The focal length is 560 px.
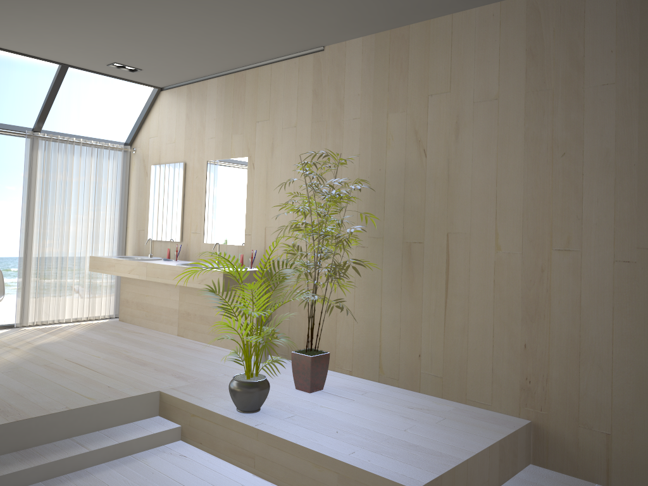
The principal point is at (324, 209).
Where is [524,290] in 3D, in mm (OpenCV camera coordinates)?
(1289, 524, 3604)

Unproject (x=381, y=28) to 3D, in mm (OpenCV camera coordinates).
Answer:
(451, -1421, 4407)

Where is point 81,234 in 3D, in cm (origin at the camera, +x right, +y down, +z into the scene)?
(-276, 29, 638)

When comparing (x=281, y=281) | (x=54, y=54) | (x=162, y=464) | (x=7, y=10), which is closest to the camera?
(x=162, y=464)

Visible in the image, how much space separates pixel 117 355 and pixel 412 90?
335 cm

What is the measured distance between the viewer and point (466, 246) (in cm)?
389

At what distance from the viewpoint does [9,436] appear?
3.16m

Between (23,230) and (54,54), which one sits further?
(23,230)

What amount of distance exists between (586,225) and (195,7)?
3.07 m

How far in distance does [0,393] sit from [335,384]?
7.48ft

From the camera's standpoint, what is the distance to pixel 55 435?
335 cm

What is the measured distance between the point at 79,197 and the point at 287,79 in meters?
2.95

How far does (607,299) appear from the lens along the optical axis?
10.8 ft

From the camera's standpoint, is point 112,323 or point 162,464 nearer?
point 162,464

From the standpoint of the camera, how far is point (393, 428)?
329cm

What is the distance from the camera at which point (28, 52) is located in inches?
211

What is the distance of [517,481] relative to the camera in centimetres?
324

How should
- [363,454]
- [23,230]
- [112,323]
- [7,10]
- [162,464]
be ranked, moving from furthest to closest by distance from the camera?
[112,323]
[23,230]
[7,10]
[162,464]
[363,454]

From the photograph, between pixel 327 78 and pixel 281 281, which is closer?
pixel 281 281

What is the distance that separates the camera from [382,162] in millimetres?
4399

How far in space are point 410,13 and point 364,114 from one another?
2.81 feet

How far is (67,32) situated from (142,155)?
2.18 metres

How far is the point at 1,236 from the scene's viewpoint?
14.8 metres
